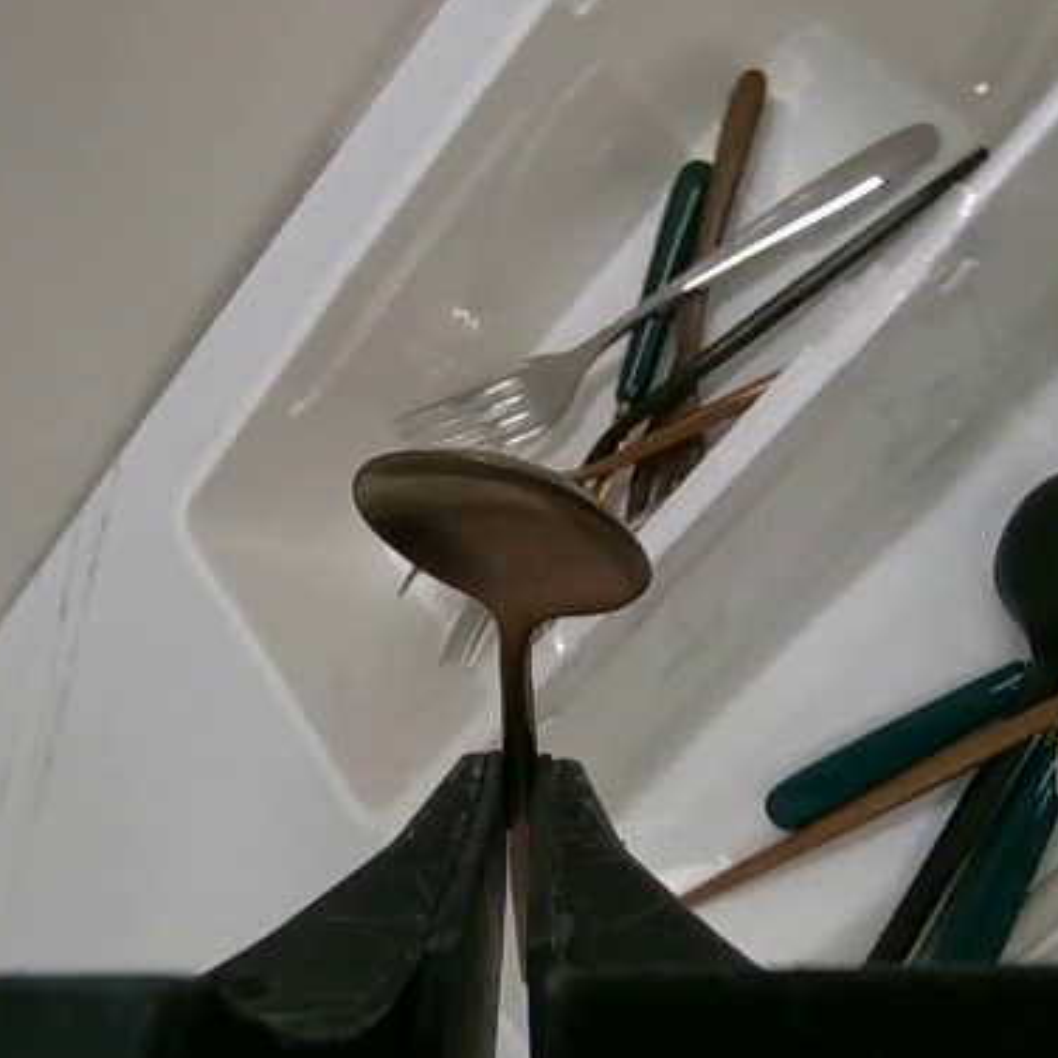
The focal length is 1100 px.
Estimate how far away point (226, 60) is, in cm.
41.0
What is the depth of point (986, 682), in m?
0.294
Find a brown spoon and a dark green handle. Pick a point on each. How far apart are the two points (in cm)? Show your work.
Brown spoon: at (491, 524), depth ≈ 11.9 cm
Dark green handle: at (873, 758), depth ≈ 30.6 cm
Gap across the image ≈ 10.4 cm
Depth gap = 30.6 - 11.9 = 18.7 cm
Distance = √(gap across the image² + depth gap²) = √(10.4² + 18.7²) = 21.4 cm
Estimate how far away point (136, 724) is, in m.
0.510
